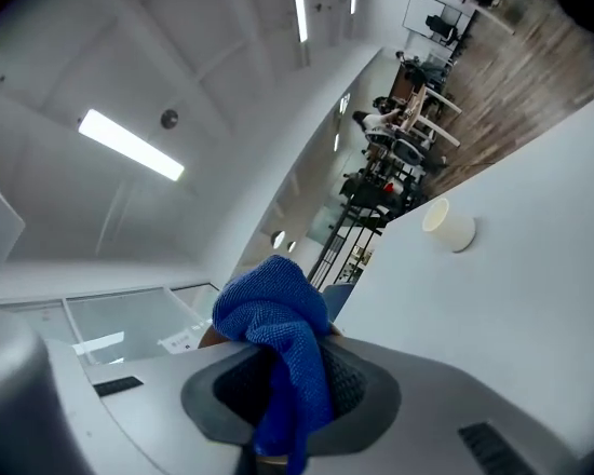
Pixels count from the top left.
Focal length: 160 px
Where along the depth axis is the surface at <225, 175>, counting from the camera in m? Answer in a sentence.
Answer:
Its depth is about 2.68m.
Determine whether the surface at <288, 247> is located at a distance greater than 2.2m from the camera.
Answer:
Yes.
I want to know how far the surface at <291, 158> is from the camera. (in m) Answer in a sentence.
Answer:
It's about 2.66m away.
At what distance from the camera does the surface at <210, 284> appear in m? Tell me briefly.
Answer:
2.16m, roughly.
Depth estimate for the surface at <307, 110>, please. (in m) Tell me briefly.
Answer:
Roughly 2.75m from the viewpoint.
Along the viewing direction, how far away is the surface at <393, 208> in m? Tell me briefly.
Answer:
Maybe 1.69m.
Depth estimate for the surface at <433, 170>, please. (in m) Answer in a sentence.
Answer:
I'd say 1.74m.
